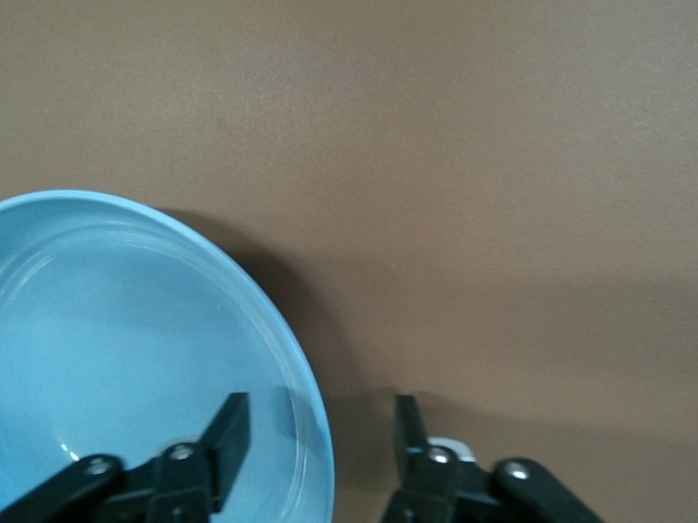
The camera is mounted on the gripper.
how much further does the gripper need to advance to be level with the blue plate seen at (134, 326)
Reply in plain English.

The approach depth from the fingertips to the blue plate seen at (134, 326) is about 2.1 cm.

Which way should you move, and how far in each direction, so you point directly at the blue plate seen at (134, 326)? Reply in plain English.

Aligning the claw with the blue plate seen at (134, 326) in the tool frame takes 8.2 cm to the left and 3.0 cm up.

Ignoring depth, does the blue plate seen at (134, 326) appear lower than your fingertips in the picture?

No.

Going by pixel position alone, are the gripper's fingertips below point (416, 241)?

Yes.

